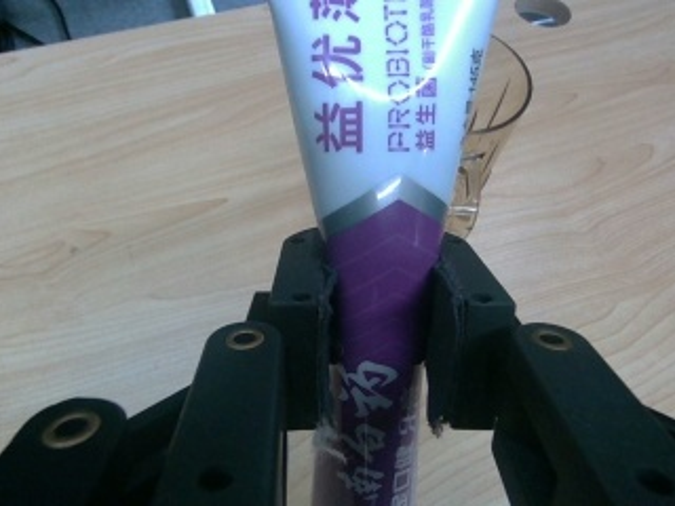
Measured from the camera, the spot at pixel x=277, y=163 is 0.302 m away.
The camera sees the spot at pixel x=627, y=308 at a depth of 0.261 m.
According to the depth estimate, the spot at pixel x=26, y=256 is 0.256 m from the camera.
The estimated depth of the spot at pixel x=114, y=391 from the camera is 0.221 m.
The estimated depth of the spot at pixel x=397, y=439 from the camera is 0.098 m.
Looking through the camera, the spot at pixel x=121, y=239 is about 0.266 m away.
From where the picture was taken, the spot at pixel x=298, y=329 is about 0.078 m away.
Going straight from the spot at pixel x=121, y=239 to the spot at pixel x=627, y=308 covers 0.295 m.
